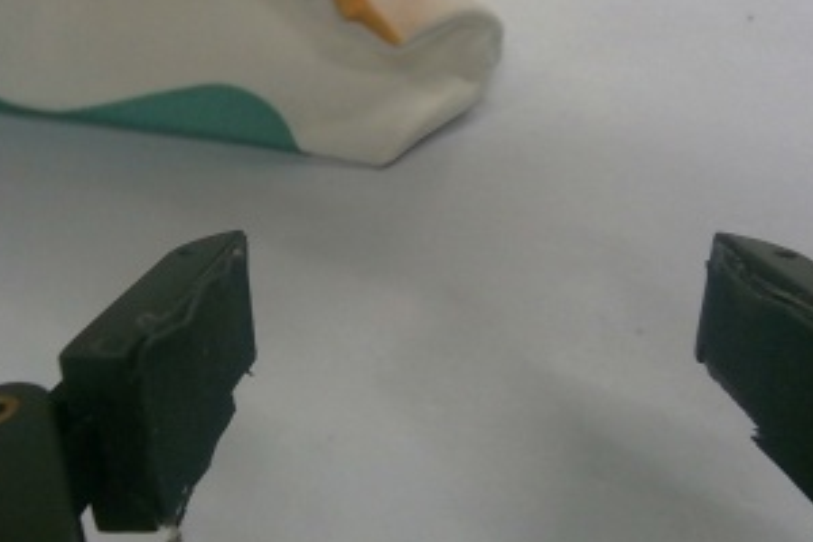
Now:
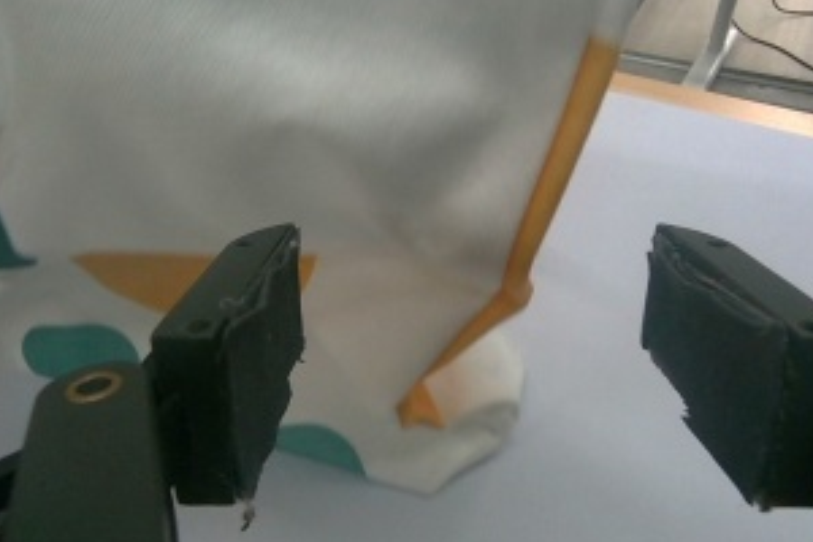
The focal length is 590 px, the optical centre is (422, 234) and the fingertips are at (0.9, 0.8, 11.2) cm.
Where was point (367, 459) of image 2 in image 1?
[297, 125]
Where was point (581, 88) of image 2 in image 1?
out of view
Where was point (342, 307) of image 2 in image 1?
out of view
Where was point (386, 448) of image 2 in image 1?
[320, 109]
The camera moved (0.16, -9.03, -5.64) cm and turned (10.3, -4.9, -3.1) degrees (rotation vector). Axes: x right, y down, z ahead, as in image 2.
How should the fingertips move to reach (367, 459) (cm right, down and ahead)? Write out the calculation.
Same point in image 1: (297, 125)
Lens distortion: small
Corrected for the turn = (297, 125) rotated by (-10.3, 4.9, 3.1) degrees = (354, 228)
Shift in y = 228 − 459 = -231 px
Pixels from centre = 228 − 234 = -6 px
Depth = (focal length × move down − pixels from centre × move ahead) / shift = (590 × (-9.03) − (-6) × (-5.64)) / (-231) = (-5327.7 − 33.84) / (-231) = -5361.54 / (-231) = 23.2 cm
Right of the camera = (x − centre x) × depth / focal length = (367 − 422) × 23.2 / 590 = -2.2 cm
Down from the camera = (y − centre y) × depth / focal length = (459 − 234) × 23.2 / 590 = 8.8 cm
From the fingertips = (right, down, depth) − fingertips = (-2.2, 8.8, 23.2) − (0.9, 0.8, 11.2) = (-3.1, 8.0, 12.0) cm
Between the fingers? no
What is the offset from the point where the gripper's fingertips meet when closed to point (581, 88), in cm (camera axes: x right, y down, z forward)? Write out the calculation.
Same point in image 1: out of view, so can't triangulate
Depth ≈ 13.9 cm
Right of the camera = (x − centre x) × depth / focal length = (581 − 422) × 13.9 / 590 = 3.7 cm
Down from the camera = (y − centre y) × depth / focal length = (88 − 234) × 13.9 / 590 = -3.4 cm
From the fingertips = (right, down, depth) − fingertips = (3.7, -3.4, 13.9) − (0.9, 0.8, 11.2) = (2.8, -4.2, 2.7) cm
Between the fingers? no
